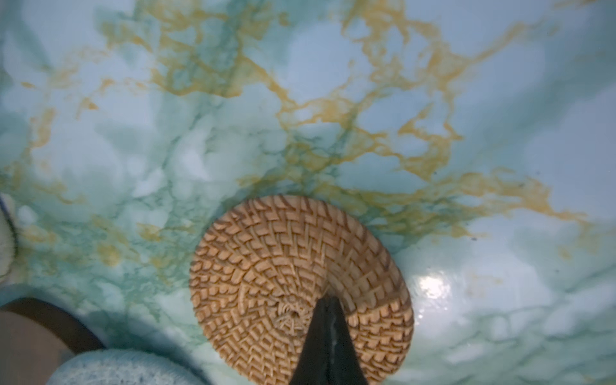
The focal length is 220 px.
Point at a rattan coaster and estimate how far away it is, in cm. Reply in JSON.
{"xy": [285, 250], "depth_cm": 9.2}
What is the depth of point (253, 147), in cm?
8.8
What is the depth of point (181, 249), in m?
0.107
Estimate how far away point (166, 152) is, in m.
0.095
